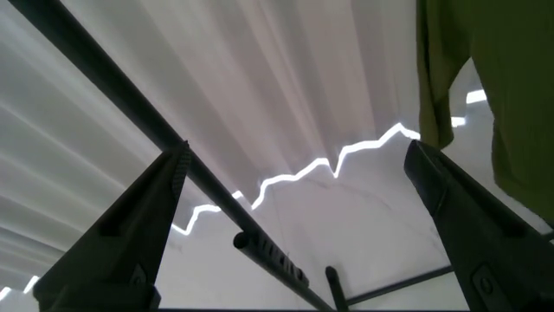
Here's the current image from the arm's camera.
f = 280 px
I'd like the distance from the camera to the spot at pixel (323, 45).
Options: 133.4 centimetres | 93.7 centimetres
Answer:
93.7 centimetres
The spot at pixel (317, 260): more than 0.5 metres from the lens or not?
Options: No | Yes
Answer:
Yes
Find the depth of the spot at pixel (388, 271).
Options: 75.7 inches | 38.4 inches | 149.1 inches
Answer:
38.4 inches
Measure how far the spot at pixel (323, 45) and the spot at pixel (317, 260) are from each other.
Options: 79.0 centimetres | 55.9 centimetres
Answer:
79.0 centimetres
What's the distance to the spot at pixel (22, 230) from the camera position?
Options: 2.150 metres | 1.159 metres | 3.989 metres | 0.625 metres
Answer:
1.159 metres
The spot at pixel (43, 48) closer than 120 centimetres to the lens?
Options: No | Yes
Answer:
Yes
